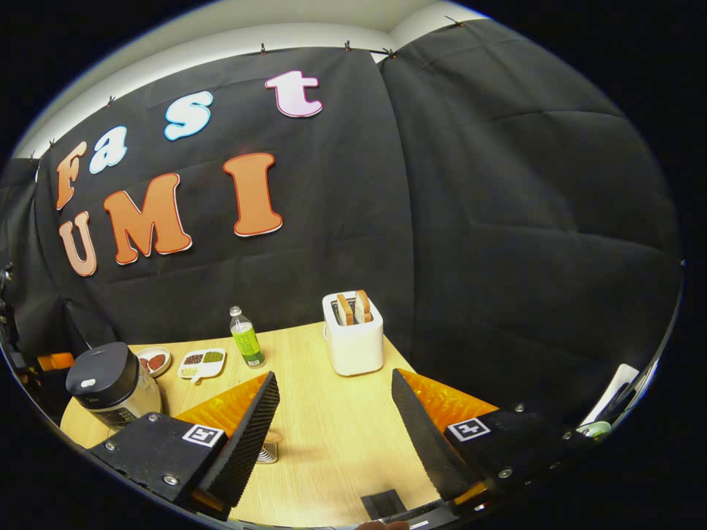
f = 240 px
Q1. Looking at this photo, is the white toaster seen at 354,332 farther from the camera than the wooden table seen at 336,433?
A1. yes

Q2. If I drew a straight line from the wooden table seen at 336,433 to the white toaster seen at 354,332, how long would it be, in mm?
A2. 249 mm

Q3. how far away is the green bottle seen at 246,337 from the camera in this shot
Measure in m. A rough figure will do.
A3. Depth: 0.55 m.

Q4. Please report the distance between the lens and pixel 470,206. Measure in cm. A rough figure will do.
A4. 65 cm, roughly.

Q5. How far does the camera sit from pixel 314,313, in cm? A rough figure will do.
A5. That's 87 cm.

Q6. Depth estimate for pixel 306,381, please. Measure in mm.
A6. The camera is 512 mm from pixel 306,381.

